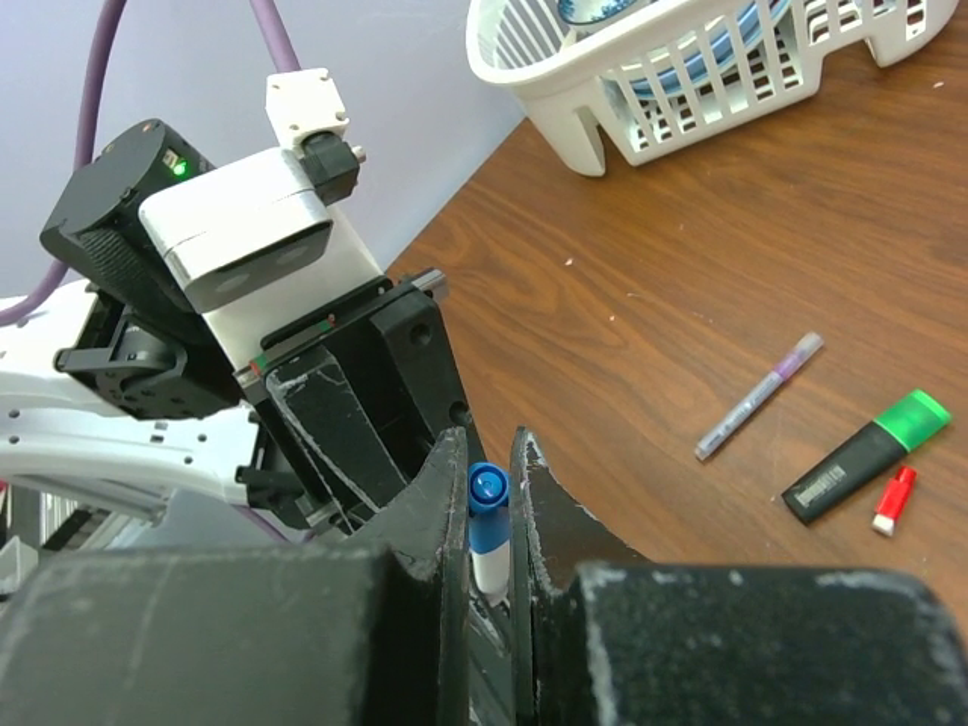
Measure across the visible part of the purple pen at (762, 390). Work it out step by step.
Physical size ≈ 12.0 cm
Opposite edges: (697, 456), (818, 335)
Apparent size = √((818 − 697)² + (456 − 335)²) = 171 px
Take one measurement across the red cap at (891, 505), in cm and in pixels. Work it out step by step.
Physical size ≈ 4.3 cm
Opposite edges: (879, 533), (907, 468)
Apparent size = √((907 − 879)² + (533 − 468)²) = 71 px
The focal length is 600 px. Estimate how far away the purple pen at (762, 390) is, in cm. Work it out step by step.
Depth = focal length × physical size ÷ apparent size = 600 × 12.0 ÷ 171 = 42.1 cm
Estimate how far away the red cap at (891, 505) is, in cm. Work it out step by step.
Depth = focal length × physical size ÷ apparent size = 600 × 4.3 ÷ 71 = 36.3 cm
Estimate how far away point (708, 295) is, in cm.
48.3
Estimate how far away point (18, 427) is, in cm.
39.5
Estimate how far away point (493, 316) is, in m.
0.601
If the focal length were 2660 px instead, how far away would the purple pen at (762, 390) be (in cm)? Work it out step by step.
Depth = focal length × physical size ÷ apparent size = 2660 × 12.0 ÷ 171 = 186.7 cm
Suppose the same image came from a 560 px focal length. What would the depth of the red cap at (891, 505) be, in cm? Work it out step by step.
Depth = focal length × physical size ÷ apparent size = 560 × 4.3 ÷ 71 = 33.9 cm
